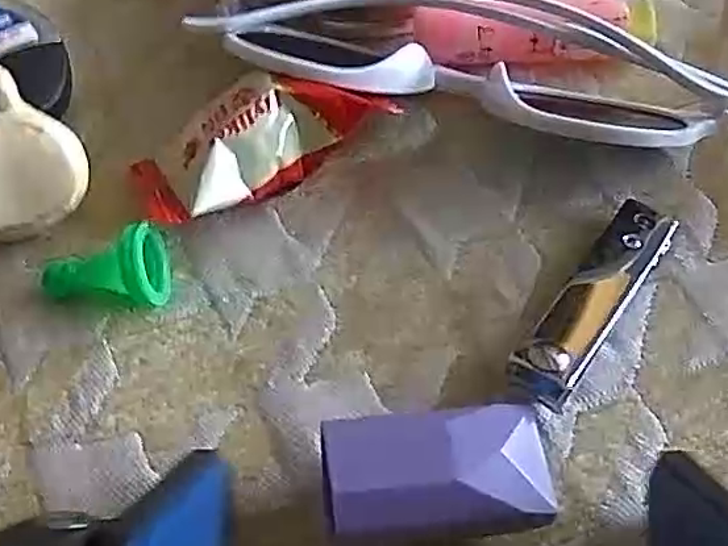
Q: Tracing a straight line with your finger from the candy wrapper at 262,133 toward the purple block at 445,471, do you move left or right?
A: Right.
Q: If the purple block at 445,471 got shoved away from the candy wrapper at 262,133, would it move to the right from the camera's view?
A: Yes.
